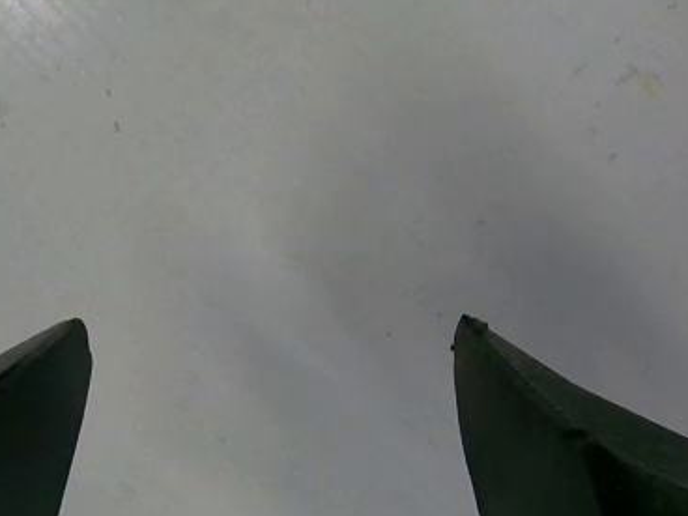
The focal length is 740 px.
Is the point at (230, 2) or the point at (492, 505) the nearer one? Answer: Between the point at (230, 2) and the point at (492, 505), the lens is nearest to the point at (492, 505).
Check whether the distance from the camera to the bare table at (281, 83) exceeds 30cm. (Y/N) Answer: N.
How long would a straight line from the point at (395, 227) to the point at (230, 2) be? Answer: The 3D distance between the point at (395, 227) and the point at (230, 2) comes to 8.1cm.
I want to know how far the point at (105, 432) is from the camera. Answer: In camera coordinates, the point at (105, 432) has a depth of 25.3cm.
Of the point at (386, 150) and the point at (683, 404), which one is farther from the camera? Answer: Of the point at (683, 404) and the point at (386, 150), the more distant from the viewpoint is the point at (683, 404).
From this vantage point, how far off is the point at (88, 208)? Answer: Seen from the camera, the point at (88, 208) lies at a depth of 22.0cm.
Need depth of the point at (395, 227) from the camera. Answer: The camera sees the point at (395, 227) at a depth of 22.6cm.
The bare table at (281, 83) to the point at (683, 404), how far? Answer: As the crow flies, the bare table at (281, 83) to the point at (683, 404) is 17.2cm.
